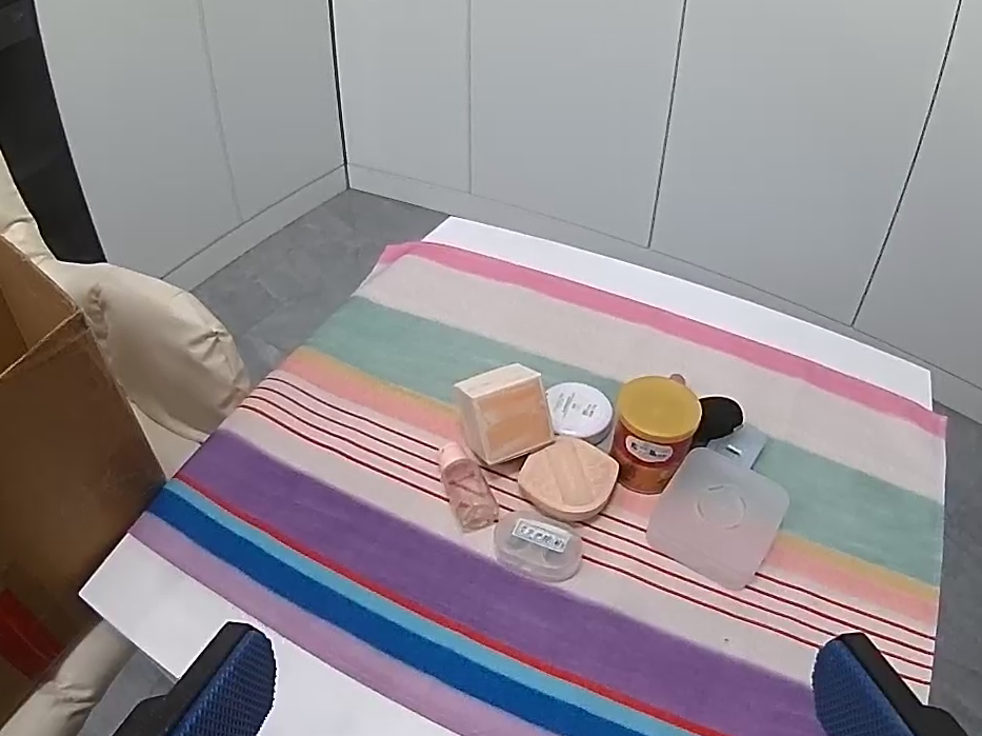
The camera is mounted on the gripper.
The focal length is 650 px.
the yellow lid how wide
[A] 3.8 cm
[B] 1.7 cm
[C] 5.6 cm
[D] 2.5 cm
[C]
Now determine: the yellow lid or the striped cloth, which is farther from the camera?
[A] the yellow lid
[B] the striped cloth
[A]
